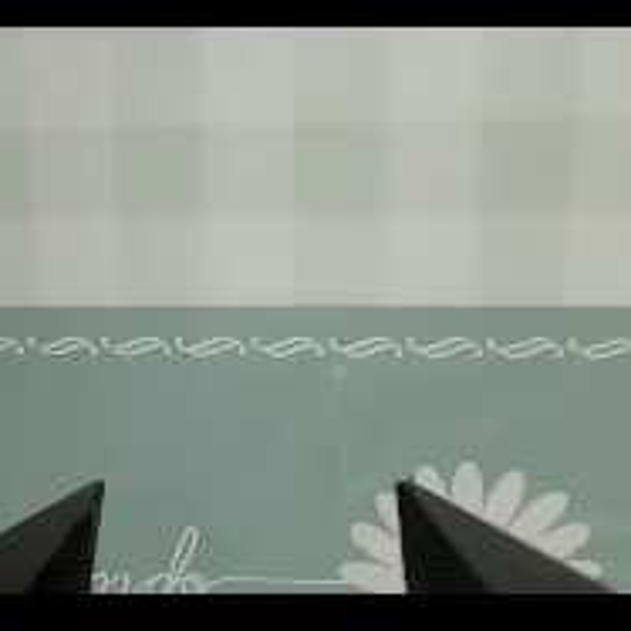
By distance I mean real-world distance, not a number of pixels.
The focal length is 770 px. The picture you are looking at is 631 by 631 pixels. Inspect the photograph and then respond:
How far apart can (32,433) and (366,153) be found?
0.671 ft

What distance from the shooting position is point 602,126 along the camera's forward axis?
0.347 m

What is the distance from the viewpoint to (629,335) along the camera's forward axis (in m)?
0.362

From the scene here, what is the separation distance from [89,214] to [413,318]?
0.507 ft

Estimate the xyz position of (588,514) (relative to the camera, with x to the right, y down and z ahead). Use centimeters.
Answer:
(12.7, 9.4, 37.3)

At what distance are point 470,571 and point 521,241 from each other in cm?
22.6

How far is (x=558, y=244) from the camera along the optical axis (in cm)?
35.5

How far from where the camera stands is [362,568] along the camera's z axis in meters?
0.377

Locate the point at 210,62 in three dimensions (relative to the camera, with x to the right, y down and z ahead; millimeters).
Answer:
(-45, -109, 337)

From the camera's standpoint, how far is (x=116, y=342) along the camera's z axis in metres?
0.356

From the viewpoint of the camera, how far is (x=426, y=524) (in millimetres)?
174

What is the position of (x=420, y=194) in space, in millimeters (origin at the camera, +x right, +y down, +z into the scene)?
(46, -53, 349)

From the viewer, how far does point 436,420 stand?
365mm

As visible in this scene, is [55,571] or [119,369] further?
[119,369]

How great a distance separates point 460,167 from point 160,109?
0.437 ft

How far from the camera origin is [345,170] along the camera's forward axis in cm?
34.7

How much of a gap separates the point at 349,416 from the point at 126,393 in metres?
0.106

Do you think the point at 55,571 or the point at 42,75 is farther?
the point at 42,75

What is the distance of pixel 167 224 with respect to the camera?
13.65 inches

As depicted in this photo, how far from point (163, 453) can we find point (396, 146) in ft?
0.584
